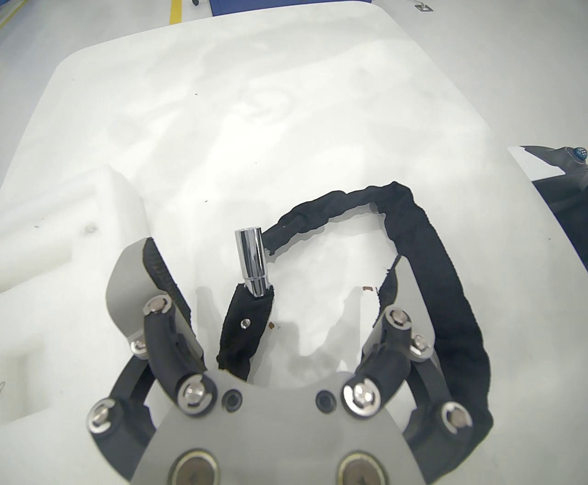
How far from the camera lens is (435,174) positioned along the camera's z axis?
21.8 cm

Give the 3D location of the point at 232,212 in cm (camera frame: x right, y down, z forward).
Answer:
(-4.7, -3.2, 21.2)

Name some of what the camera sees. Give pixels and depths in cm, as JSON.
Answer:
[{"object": "table", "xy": [275, 91], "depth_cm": 28.1}]

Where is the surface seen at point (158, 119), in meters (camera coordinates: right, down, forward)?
(-0.156, -0.162, 0.270)

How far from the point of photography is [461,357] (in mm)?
134

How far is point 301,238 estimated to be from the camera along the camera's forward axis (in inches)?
7.74

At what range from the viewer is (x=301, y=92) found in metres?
0.278

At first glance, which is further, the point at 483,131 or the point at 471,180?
the point at 483,131

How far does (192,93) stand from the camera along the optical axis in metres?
0.287

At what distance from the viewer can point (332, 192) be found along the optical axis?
7.59 inches

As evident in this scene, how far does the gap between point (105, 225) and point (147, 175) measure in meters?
0.090

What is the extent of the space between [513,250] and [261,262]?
0.726 ft

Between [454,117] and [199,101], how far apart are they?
0.317 meters

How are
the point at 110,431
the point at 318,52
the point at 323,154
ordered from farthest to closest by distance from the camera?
1. the point at 318,52
2. the point at 323,154
3. the point at 110,431

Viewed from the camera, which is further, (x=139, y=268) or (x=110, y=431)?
(x=139, y=268)

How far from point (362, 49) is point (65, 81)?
478mm

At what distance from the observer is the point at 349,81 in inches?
11.13

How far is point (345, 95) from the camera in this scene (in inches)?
10.69
